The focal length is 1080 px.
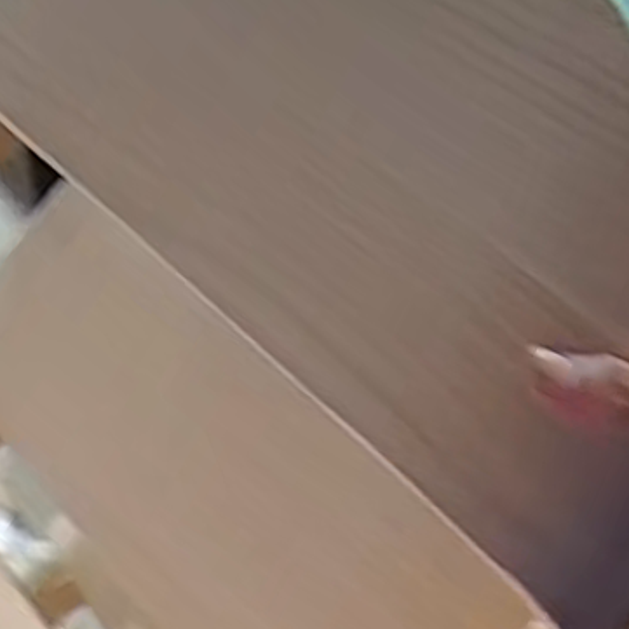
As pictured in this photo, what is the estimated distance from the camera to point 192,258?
33.3 cm

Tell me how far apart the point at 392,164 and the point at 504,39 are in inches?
1.97

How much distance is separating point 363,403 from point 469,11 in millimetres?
123

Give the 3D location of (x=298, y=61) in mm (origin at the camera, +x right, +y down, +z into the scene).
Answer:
(-5, -80, 341)

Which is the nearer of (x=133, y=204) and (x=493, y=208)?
(x=493, y=208)

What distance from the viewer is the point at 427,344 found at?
0.312 m

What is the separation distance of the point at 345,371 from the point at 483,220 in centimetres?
6.0

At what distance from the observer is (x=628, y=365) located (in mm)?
307

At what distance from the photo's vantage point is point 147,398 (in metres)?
0.533

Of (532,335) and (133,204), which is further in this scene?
(133,204)

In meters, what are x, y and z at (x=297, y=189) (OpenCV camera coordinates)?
(-0.005, -0.038, 0.331)

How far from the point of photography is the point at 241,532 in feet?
1.603

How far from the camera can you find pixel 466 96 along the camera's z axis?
32.2 cm

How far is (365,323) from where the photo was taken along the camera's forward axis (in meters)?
0.316

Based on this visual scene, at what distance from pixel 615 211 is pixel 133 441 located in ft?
0.956

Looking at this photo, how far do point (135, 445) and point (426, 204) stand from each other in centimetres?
26.1

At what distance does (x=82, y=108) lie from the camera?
0.360 m

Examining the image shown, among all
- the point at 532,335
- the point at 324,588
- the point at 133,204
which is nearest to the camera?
the point at 532,335

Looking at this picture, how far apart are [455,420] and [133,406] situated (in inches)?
10.30

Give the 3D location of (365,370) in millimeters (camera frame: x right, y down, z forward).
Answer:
(15, 16, 315)

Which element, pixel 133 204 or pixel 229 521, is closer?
pixel 133 204

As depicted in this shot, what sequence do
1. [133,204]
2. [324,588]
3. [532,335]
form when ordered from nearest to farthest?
[532,335] < [133,204] < [324,588]

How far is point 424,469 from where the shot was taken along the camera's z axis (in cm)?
31.2
